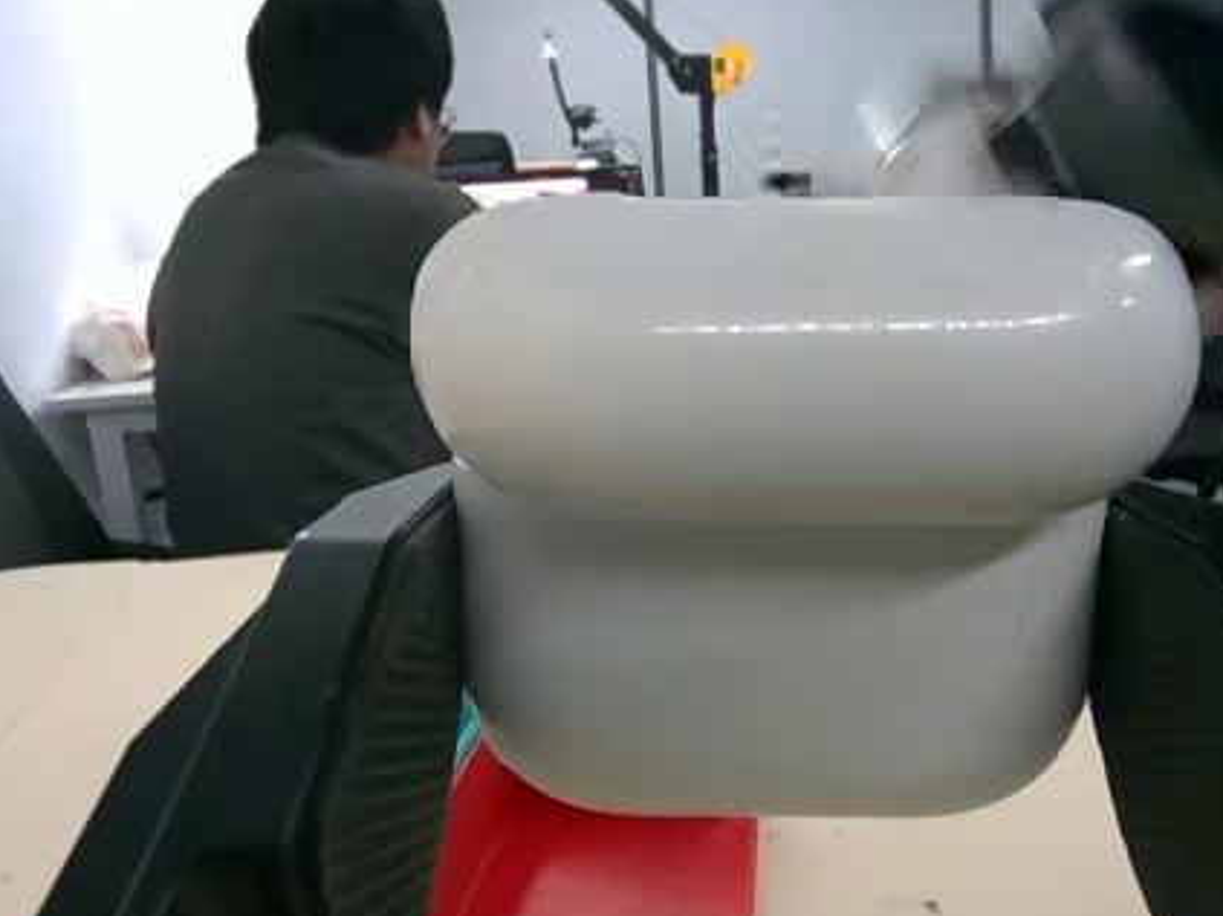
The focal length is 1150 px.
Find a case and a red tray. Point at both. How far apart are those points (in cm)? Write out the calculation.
Case: at (776, 498), depth: about 7.7 cm
Red tray: at (634, 891), depth: about 34.2 cm
Gap in the image plane: about 13.6 cm
Depth gap = 34.2 - 7.7 = 26.5 cm
Distance = sqrt(gap in the image plane^2 + depth gap^2) = sqrt(13.6^2 + 26.5^2) = 29.8 cm
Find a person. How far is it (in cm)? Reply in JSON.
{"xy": [313, 313], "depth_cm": 89.8}
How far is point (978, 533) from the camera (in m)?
0.083
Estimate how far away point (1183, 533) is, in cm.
7.9
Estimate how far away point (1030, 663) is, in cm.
8.6
